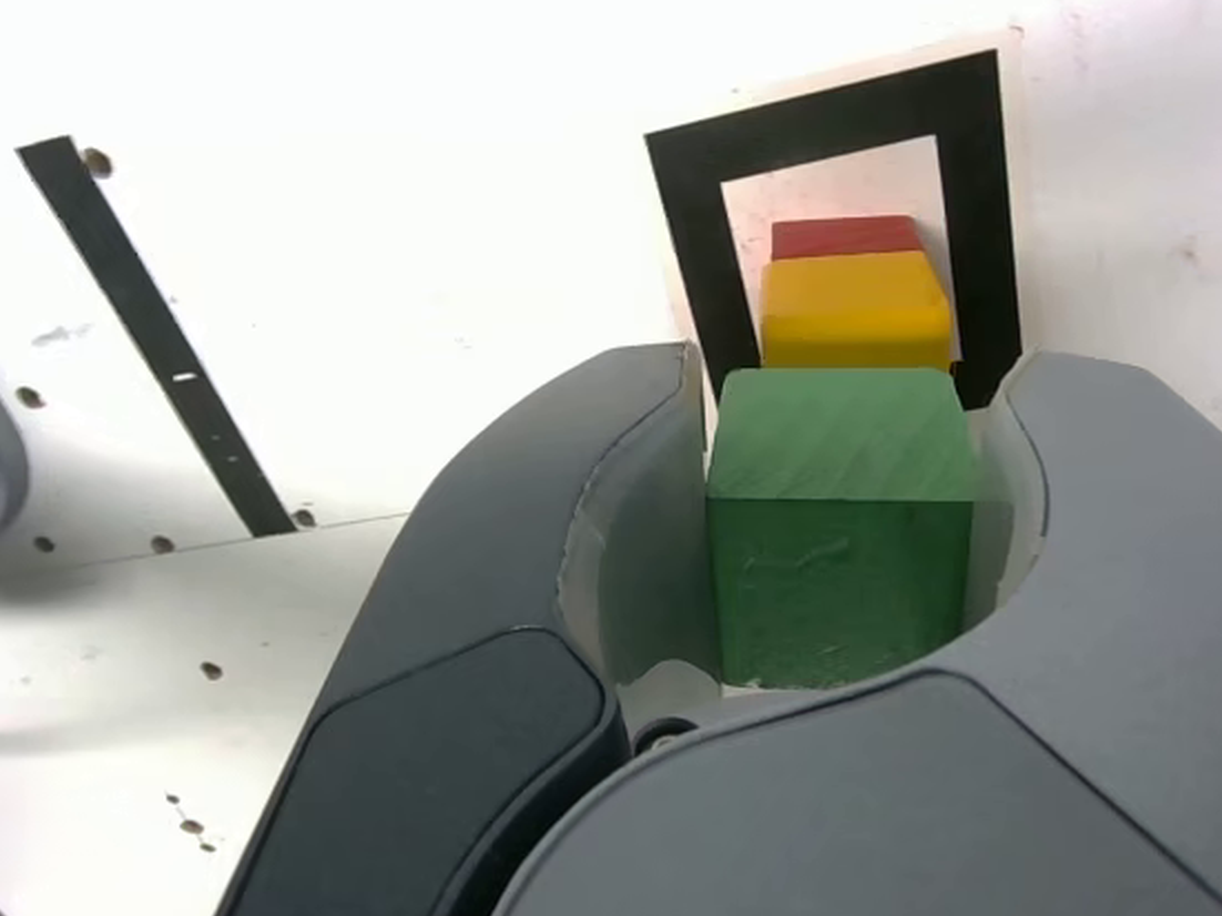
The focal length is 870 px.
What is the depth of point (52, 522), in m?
0.337
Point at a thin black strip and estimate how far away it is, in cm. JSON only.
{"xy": [52, 163], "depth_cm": 26.5}
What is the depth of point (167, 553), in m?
0.340
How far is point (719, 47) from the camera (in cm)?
23.4
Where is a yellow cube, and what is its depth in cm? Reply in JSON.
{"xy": [861, 309], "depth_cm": 19.2}
